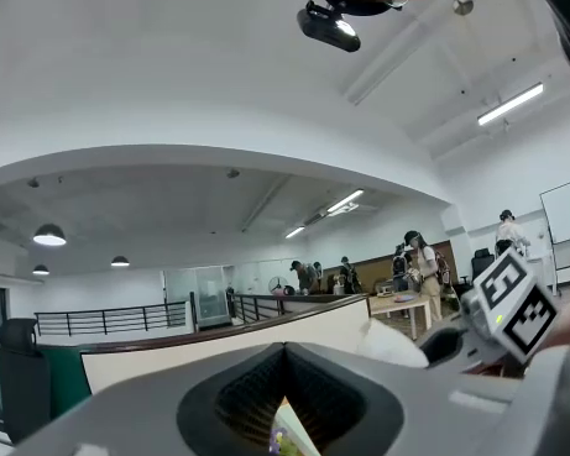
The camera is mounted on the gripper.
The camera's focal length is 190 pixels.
quick q: point x=345, y=344 under 70 centimetres from the cam?
nope
For my depth test, please say which of point x=430, y=199 and point x=370, y=153 is the farther object.
point x=430, y=199
I want to know how far point x=152, y=352 is from the camera. Round it. Spell it out.
sixty-nine centimetres
Need depth of point x=416, y=171 from the camera. Round it. Spell it out.
two hundred seventy-nine centimetres
Depth reading at point x=444, y=224? Round it. Spell it out.
three hundred fifty-seven centimetres
Say the depth of point x=395, y=234. Round it. Spell it out.
four hundred eighty-four centimetres
